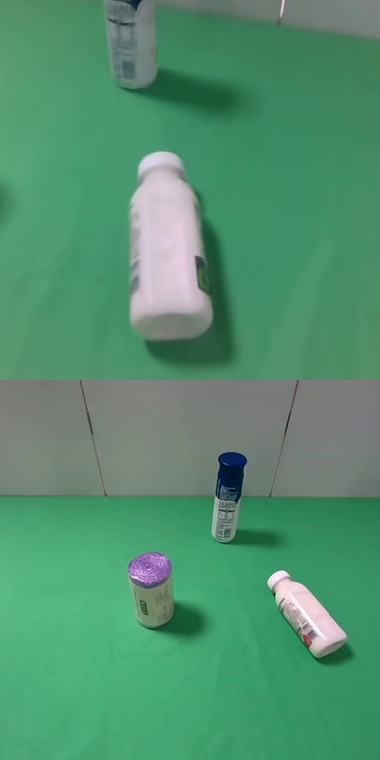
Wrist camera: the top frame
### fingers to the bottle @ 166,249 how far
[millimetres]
Around 252 mm

